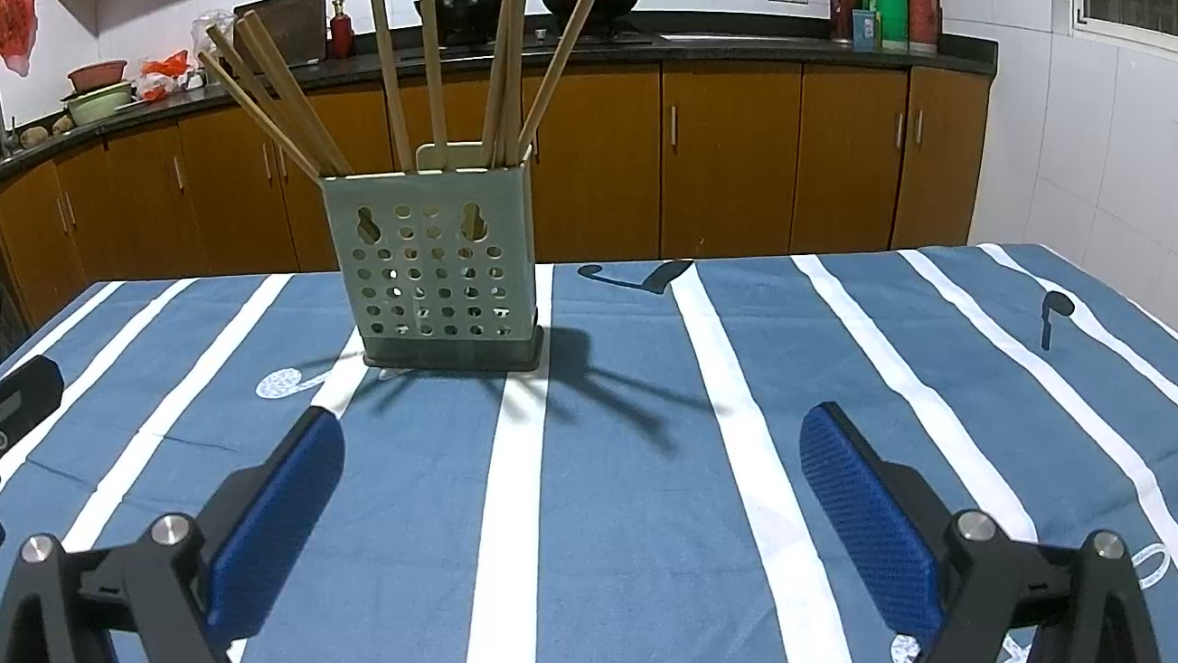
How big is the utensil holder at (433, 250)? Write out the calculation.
Actual size ≈ 15.7 cm
Edges: (422, 146), (440, 369)
Size in the image = sqrt((440 - 422)^2 + (369 - 146)^2) = 224 px
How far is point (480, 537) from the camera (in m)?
0.25
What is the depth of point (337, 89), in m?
1.43
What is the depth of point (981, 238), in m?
1.58
